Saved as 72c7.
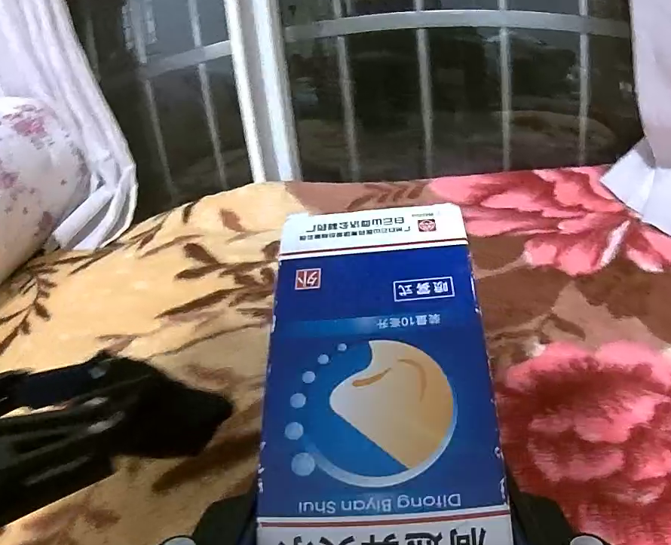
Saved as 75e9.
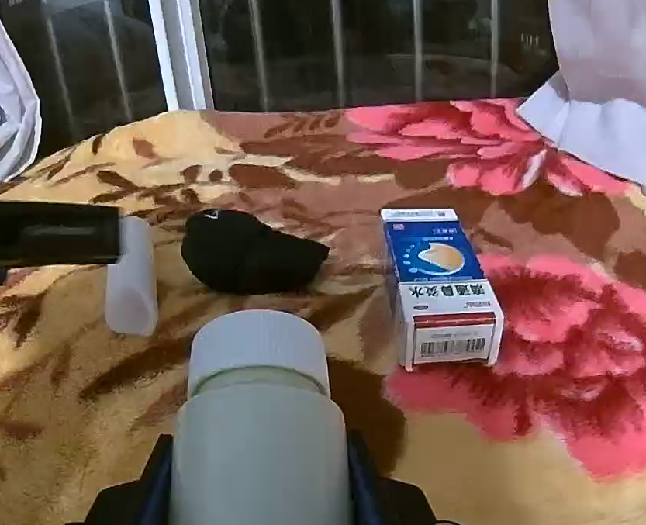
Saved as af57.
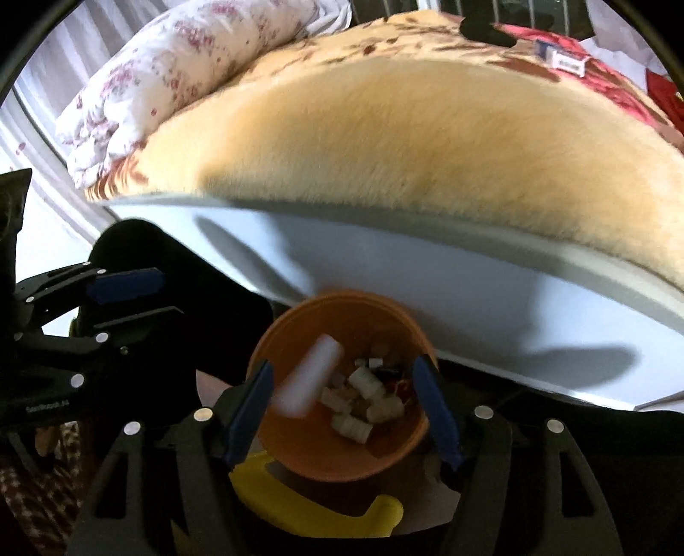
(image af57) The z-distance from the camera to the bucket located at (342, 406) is 48.6 centimeters.
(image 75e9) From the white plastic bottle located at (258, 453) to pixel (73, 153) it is 55.7 centimeters.
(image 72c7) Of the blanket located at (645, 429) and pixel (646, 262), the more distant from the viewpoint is pixel (646, 262).
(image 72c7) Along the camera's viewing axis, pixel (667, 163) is 39.2 centimeters out.
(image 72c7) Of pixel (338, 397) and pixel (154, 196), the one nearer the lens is pixel (338, 397).
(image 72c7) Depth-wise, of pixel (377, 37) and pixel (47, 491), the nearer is pixel (47, 491).
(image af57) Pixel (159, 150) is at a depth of 20.0 centimeters.
